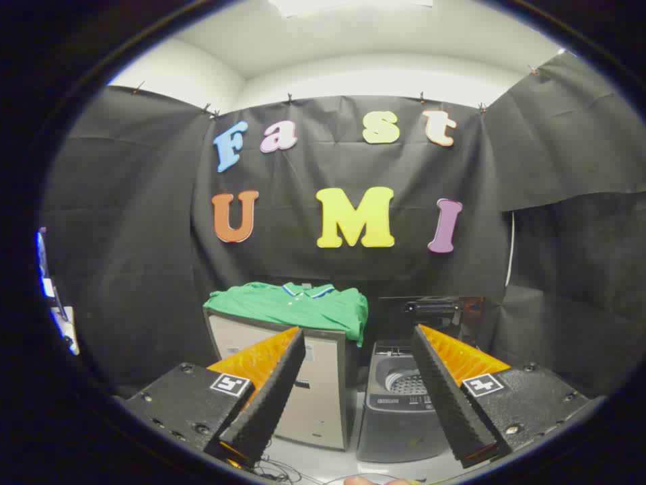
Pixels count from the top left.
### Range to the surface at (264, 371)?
8.6 centimeters

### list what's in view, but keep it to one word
Letters, shirt, cabinet, washer, curtains, gripper, markers, cables

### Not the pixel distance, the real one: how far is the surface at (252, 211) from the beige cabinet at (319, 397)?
102.0 centimeters

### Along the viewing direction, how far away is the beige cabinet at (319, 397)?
45.2 centimeters

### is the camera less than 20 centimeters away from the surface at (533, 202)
Nope

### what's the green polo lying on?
It's lying on top of a beige cabinet.

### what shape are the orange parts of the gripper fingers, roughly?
Roughly triangular wedges

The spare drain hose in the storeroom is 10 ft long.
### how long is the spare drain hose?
The spare drain hose is 10 ft long.

